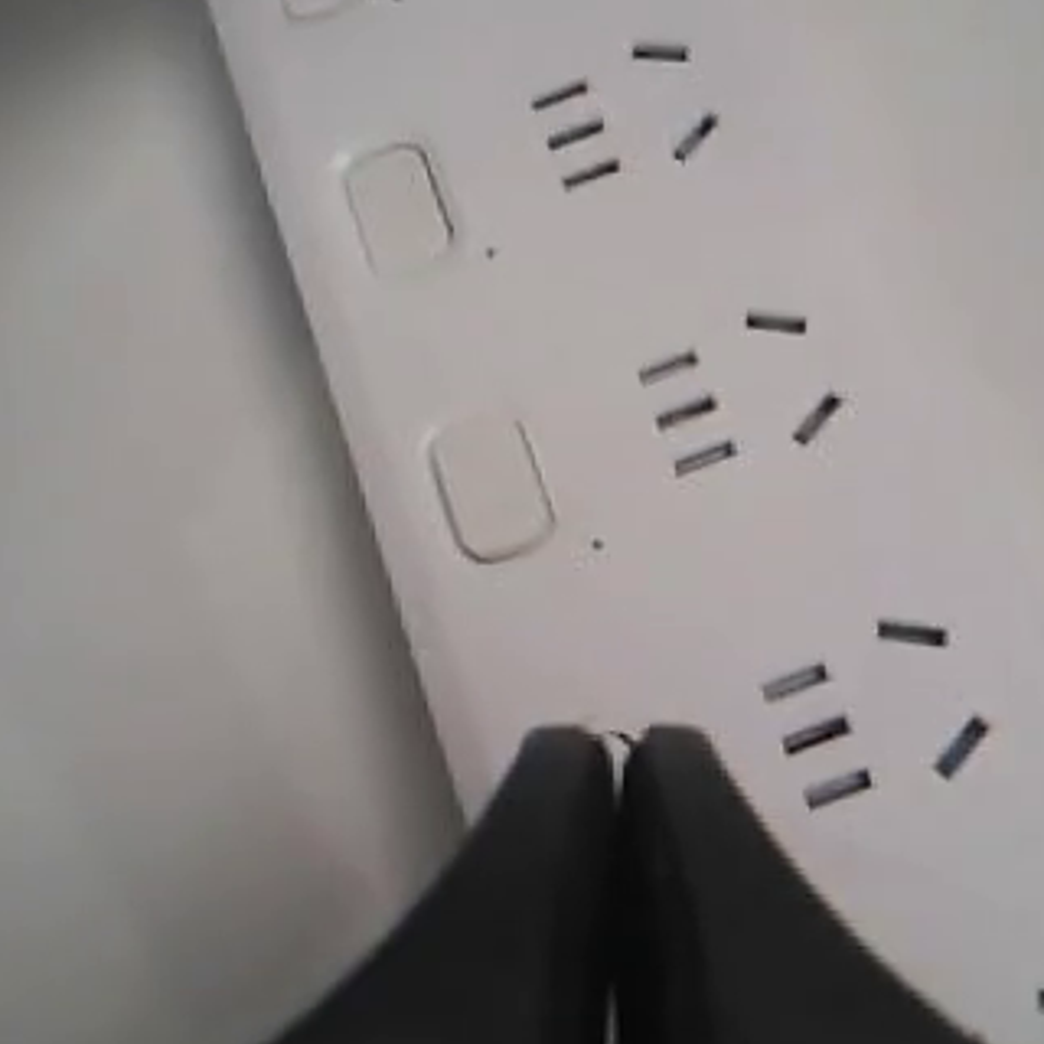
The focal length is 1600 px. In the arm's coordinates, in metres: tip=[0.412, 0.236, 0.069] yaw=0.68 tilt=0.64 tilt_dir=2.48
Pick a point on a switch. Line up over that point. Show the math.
Switch: pixel (500, 510)
Spot straight below the gripper: (708, 926)
Gap right in the picture: about -0.023 m
Gap up in the picture: about 0.049 m
Picture right, in the arm's axes = (cos(yaw), sin(yaw)) = (cos(0.68), sin(0.68)) = (0.778, 0.629)
Picture up, in the arm's axes = (-sin(yaw), cos(yaw)) = (-0.629, 0.778)
Move = gap right * picture right + gap up * picture up = -0.023 * (0.778, 0.629) + 0.049 * (-0.629, 0.778) = (-0.049, 0.024) m
Target = tip + move = (0.412, 0.236) + (-0.049, 0.024) = (0.363, 0.260) m
Length of the move = sqrt((-0.049)^2 + 0.024^2) = 0.055 m
Lined up already (within 0.02 m)? 0.055 >= 0.02, so no
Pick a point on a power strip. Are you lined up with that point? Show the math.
Power strip: pixel (667, 455)
Spot straight below the gripper: (708, 926)
Gap right in the picture: about -0.002 m
Gap up in the picture: about 0.056 m
Picture right, in the arm's axes = (cos(yaw), sin(yaw)) = (cos(0.68), sin(0.68)) = (0.778, 0.629)
Picture up, in the arm's axes = (-sin(yaw), cos(yaw)) = (-0.629, 0.778)
Move = gap right * picture right + gap up * picture up = -0.002 * (0.778, 0.629) + 0.056 * (-0.629, 0.778) = (-0.037, 0.042) m
Target = tip + move = (0.412, 0.236) + (-0.037, 0.042) = (0.375, 0.278) m
Length of the move = sqrt((-0.037)^2 + 0.042^2) = 0.056 m
Lined up (within 0.02 m)? 0.056 >= 0.02, so no
